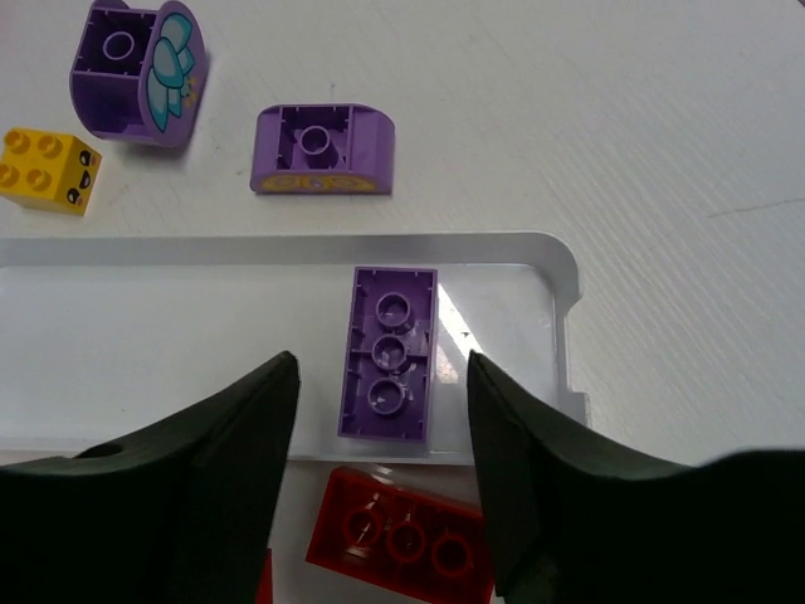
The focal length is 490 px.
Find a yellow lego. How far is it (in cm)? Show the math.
Pixel: (48, 169)
Edges: (43, 209), (54, 133)
Apparent span = √((54 - 43)² + (209 - 133)²) = 77 px
True span ≈ 3.5 cm
Distance = focal length × true span / apparent span = 490 × 3.5 / 77 = 22.3 cm
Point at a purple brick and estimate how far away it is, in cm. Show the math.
Pixel: (311, 147)
Edges: (254, 149), (393, 149)
Apparent span = 393 - 254 = 139 px
True span ≈ 5.9 cm
Distance = focal length × true span / apparent span = 490 × 5.9 / 139 = 20.8 cm
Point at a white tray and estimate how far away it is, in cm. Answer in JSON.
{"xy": [123, 330], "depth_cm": 21.5}
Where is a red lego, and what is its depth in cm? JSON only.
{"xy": [415, 544], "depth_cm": 17.0}
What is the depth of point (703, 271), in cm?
20.4
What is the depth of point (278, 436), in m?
0.126
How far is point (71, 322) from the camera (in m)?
0.218
